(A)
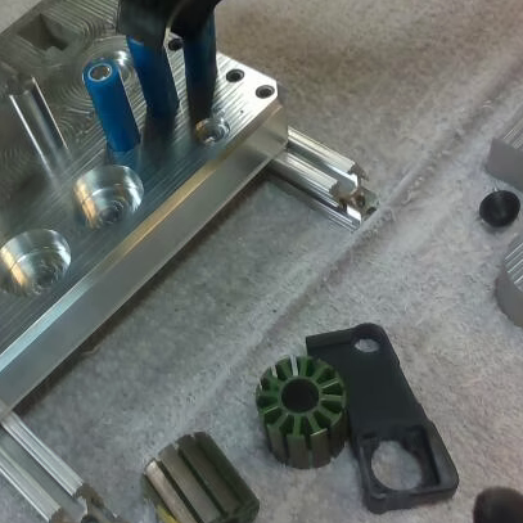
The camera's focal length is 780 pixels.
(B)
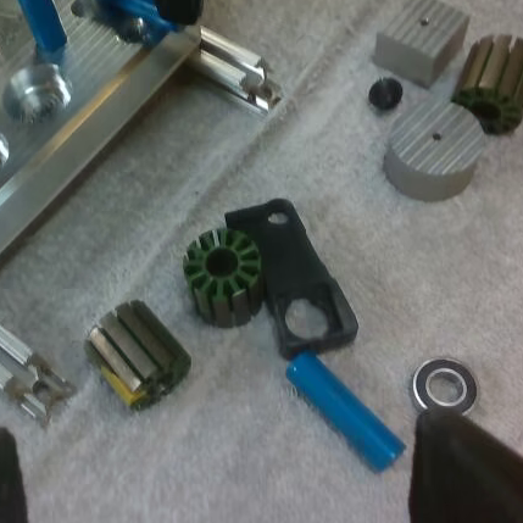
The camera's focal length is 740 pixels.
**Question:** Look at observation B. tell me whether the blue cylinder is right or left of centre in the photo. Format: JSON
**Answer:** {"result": "right"}

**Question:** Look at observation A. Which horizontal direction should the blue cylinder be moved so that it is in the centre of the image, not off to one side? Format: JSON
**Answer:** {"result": "right"}

